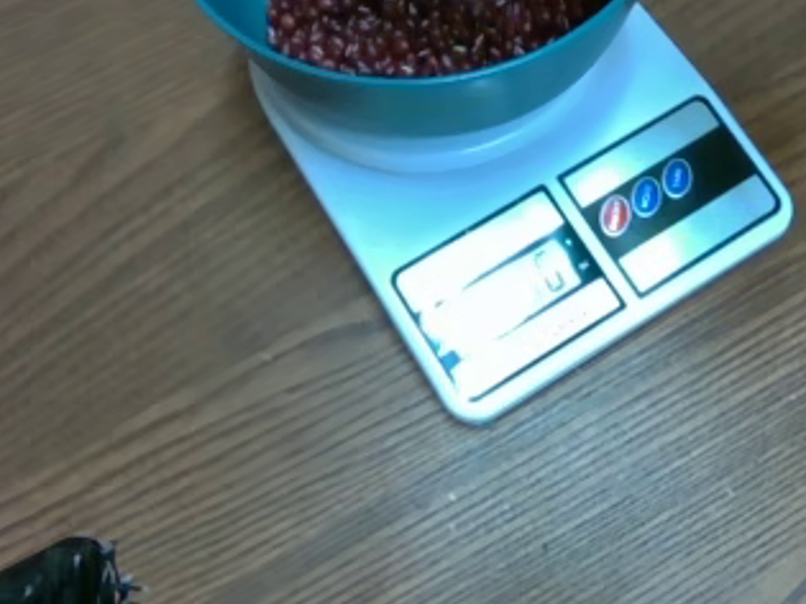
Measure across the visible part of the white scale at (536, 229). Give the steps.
Real size ≈ 15.0 cm
Edge pixels: (354, 255), (682, 55)
Size in the image = √((682 - 354)² + (255 - 55)²) = 384 px
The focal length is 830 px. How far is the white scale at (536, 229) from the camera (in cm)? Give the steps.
Distance from the camera = focal length × real size / size in the image = 830 × 15.0 / 384 = 32.4 cm
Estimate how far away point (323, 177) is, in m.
0.31
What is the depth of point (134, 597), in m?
0.28
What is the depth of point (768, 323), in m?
0.32
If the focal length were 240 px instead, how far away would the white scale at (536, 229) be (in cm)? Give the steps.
Distance from the camera = focal length × real size / size in the image = 240 × 15.0 / 384 = 9.4 cm
